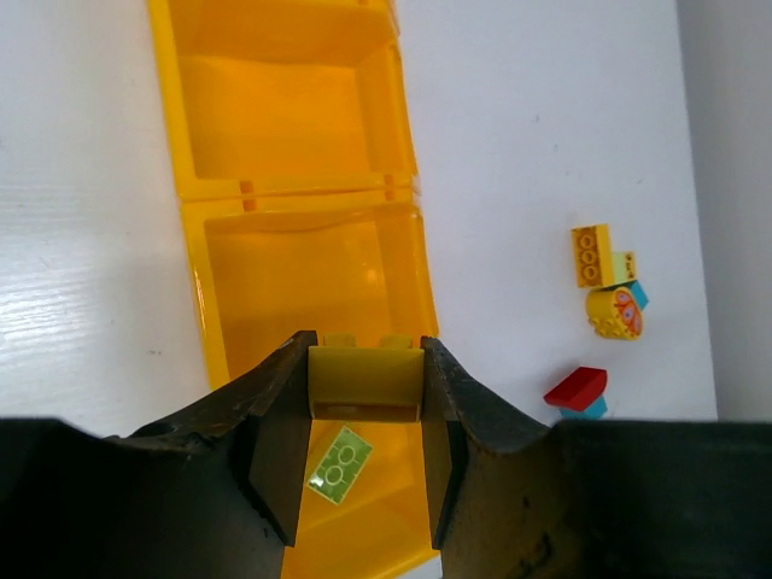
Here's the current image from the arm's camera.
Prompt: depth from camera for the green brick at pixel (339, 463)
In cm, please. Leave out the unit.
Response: 33.4

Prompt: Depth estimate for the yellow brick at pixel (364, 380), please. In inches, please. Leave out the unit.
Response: 5.1

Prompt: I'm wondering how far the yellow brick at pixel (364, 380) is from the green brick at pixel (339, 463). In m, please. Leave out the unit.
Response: 0.229

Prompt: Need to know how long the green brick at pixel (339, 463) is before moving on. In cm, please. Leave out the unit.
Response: 4.7

